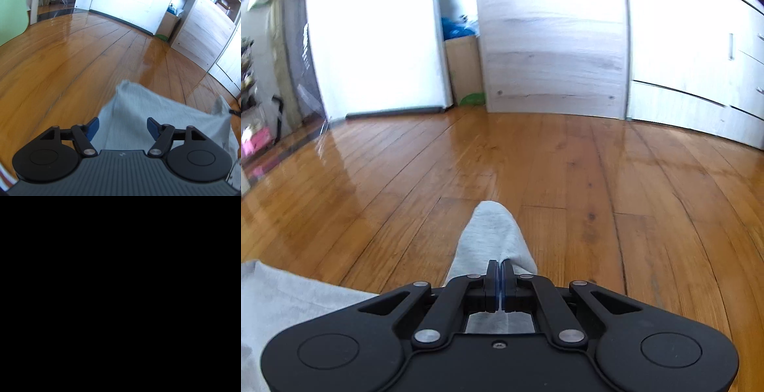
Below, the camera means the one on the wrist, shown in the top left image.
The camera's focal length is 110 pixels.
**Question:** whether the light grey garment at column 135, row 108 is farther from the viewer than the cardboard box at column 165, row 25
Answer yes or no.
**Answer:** No

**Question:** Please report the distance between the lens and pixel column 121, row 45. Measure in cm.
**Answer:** 43.3 cm

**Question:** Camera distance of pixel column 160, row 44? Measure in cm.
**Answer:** 69.2 cm

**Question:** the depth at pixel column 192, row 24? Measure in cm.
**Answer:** 55.8 cm

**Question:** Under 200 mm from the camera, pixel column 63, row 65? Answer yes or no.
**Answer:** No

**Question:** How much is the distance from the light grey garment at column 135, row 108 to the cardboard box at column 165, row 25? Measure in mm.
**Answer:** 792 mm

